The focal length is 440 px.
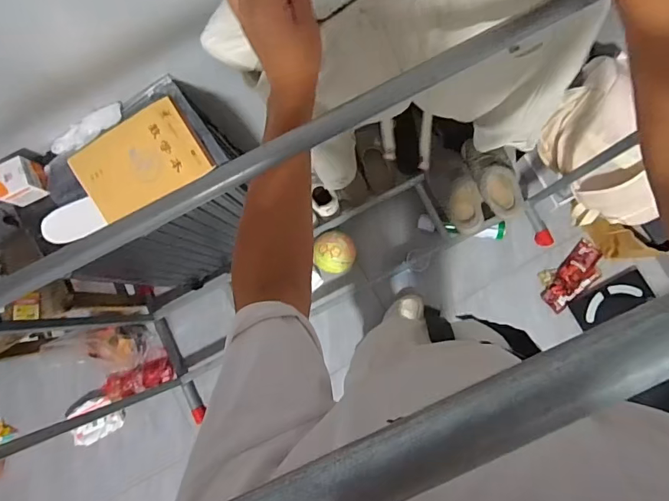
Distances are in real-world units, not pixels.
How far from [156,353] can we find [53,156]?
891 mm

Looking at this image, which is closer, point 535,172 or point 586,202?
point 586,202

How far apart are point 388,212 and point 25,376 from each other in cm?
148.4

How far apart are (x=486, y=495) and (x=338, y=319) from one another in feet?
4.465

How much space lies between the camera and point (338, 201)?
62.05 inches

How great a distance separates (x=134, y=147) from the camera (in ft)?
3.104

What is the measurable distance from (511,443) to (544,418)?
1.7cm

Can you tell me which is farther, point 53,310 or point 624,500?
point 53,310

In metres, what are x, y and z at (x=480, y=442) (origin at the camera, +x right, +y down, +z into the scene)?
(0.060, 0.079, 0.182)

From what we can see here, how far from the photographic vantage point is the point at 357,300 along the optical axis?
5.189ft

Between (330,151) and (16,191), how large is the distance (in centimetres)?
74.6

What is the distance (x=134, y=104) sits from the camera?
37.86 inches

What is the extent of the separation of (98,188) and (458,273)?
1133 mm

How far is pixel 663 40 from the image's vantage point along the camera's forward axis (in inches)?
12.03

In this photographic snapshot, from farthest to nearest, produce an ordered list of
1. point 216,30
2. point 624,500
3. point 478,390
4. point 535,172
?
point 535,172 > point 216,30 > point 624,500 > point 478,390

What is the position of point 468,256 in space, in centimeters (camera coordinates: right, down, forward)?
(46.6, 1.9, 153.8)

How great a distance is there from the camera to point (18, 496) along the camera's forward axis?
158.9 cm

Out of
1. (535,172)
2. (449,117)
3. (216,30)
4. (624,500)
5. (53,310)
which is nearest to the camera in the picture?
(624,500)

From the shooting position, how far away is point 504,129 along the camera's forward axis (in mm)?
1172

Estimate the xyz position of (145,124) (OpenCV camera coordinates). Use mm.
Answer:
(-403, -270, 944)

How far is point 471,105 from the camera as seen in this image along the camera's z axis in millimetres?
938

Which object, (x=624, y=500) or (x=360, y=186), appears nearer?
(x=624, y=500)

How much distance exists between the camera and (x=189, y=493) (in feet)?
0.935
